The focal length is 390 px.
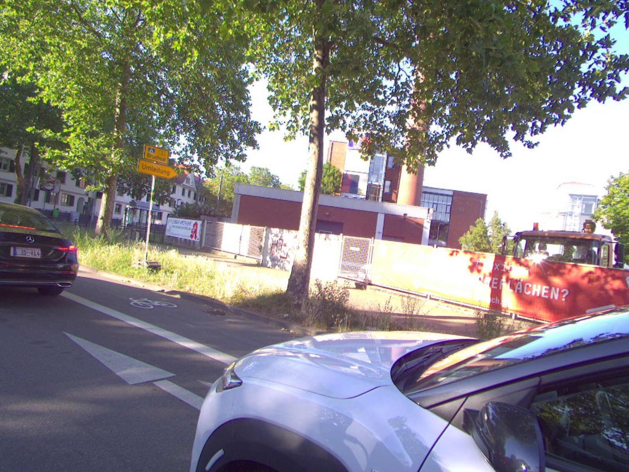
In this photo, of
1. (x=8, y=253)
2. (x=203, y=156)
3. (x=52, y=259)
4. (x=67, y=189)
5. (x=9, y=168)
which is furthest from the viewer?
(x=67, y=189)

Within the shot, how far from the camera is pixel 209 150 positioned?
64.9 ft

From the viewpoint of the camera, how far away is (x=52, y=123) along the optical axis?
32163 mm

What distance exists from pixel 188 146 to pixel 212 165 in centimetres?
232

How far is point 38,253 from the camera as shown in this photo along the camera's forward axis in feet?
19.4

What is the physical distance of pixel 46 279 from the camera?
5.94 metres

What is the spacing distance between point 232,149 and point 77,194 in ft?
164

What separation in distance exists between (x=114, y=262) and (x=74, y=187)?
5643cm

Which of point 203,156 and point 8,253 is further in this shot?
point 203,156

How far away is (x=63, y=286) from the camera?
20.3ft

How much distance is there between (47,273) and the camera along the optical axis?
19.6 feet

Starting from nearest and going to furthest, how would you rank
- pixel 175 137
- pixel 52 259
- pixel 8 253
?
pixel 8 253 < pixel 52 259 < pixel 175 137

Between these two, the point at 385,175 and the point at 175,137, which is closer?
the point at 175,137

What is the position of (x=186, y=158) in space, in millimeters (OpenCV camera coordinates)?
(-6519, -3837, 20330)

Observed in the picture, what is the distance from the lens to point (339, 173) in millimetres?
53489

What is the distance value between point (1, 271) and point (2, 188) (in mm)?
56728

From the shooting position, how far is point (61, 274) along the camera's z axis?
6.22 m

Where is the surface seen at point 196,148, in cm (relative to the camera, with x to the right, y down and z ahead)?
(-618, -444, 2082)

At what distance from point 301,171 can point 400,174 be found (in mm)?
14197

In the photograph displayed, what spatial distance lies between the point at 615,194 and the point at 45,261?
107 ft

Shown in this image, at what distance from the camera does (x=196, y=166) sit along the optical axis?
20189mm

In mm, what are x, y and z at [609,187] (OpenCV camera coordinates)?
(19999, -3161, 25612)

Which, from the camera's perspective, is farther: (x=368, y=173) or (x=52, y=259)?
(x=368, y=173)
